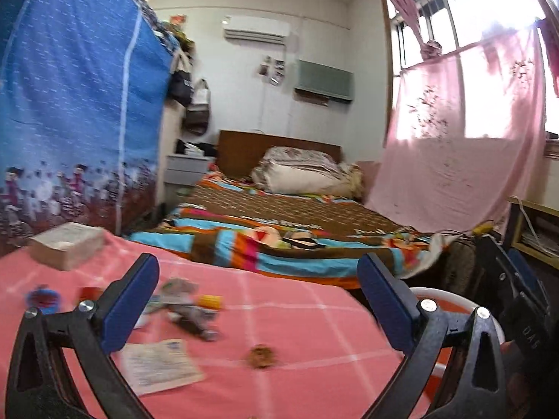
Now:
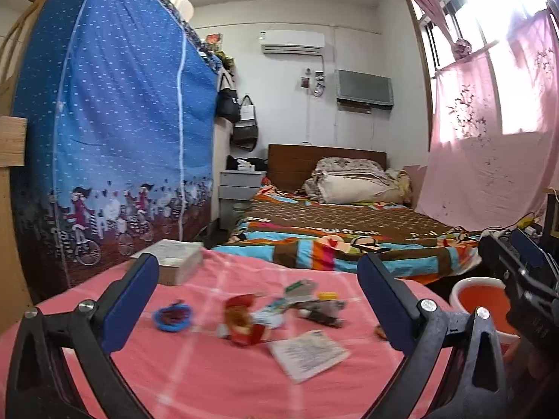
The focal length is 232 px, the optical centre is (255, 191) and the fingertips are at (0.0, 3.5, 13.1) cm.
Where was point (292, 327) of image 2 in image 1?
[156, 330]
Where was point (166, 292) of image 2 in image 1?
[48, 276]
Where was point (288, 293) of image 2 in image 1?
[164, 292]
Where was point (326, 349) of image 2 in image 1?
[173, 366]
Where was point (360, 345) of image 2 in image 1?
[223, 368]
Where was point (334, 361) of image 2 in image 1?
[181, 382]
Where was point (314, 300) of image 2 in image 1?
[186, 304]
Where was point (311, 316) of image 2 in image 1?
[181, 322]
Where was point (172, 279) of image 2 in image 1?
[61, 264]
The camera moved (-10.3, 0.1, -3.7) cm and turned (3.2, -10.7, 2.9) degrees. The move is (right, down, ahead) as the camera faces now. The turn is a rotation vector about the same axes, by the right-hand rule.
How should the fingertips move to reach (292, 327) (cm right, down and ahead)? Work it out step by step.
Same point in image 1: (156, 330)
Lens distortion: too large to triangulate
Estimated depth ≈ 23.5 cm
Right of the camera ≈ 4.4 cm
Down from the camera ≈ 15.9 cm
From the fingertips = (right, down, depth) − fingertips = (4.4, 15.9, 23.5) − (0.0, 3.5, 13.1) = (4.4, 12.4, 10.4) cm
Between the fingers? no
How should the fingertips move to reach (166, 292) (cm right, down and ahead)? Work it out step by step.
Same point in image 1: (48, 276)
Lens distortion: too large to triangulate
Estimated depth ≈ 29.0 cm
Right of the camera ≈ -12.6 cm
Down from the camera ≈ 14.4 cm
From the fingertips = (right, down, depth) − fingertips = (-12.6, 14.4, 29.0) − (0.0, 3.5, 13.1) = (-12.6, 10.9, 15.9) cm
Between the fingers? no
